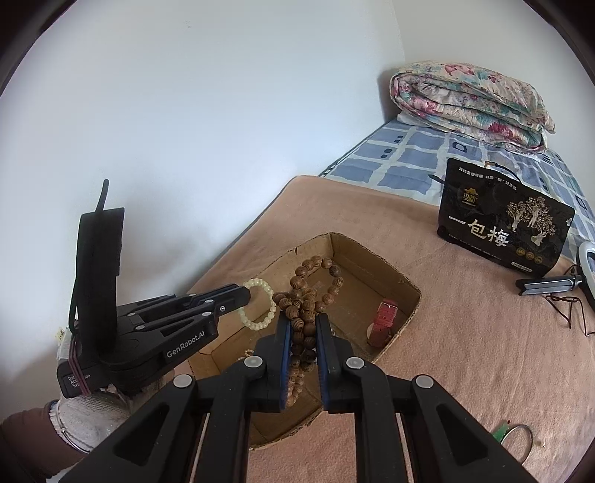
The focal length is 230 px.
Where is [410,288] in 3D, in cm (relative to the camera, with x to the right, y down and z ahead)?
(13.2, 5.3, 24.0)

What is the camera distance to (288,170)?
537 mm

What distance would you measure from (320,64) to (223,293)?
62.2 cm

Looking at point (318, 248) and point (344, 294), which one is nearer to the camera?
point (344, 294)

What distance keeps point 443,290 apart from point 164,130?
0.489 meters

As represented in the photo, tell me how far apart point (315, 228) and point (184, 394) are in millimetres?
396

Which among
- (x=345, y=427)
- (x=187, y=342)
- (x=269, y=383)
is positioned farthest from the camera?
(x=345, y=427)

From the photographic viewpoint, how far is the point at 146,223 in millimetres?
313

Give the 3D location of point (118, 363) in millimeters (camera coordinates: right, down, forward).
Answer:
(-94, 61, 79)

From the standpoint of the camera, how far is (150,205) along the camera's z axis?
31.0cm

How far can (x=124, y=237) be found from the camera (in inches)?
11.32

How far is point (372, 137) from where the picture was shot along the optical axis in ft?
2.537

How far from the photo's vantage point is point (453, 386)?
186mm

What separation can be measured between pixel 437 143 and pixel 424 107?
0.198 metres

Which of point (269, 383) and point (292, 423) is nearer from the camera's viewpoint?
point (269, 383)

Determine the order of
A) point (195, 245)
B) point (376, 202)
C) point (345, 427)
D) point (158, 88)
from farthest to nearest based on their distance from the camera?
point (376, 202) > point (195, 245) > point (158, 88) > point (345, 427)

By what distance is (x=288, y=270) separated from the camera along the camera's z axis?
0.323 metres

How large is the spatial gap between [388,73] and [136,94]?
1055mm

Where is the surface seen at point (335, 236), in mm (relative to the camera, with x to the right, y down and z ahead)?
(55, -7, 326)

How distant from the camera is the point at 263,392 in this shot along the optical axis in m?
0.061

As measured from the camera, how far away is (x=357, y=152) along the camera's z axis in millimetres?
694

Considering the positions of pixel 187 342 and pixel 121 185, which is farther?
pixel 121 185

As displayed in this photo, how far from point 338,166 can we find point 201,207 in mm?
409
